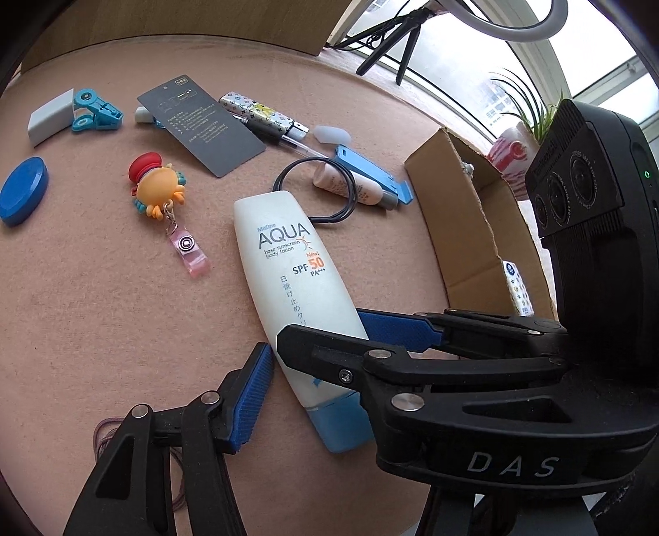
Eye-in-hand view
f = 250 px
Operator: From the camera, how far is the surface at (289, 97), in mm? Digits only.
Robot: 206
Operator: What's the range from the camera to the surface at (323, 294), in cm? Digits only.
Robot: 11.6
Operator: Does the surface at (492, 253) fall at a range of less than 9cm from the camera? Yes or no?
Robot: No.
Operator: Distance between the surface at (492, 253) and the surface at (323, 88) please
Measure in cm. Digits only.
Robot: 26.5
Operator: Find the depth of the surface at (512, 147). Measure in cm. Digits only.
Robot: 33.8
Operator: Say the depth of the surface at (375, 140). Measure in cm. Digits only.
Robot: 24.8
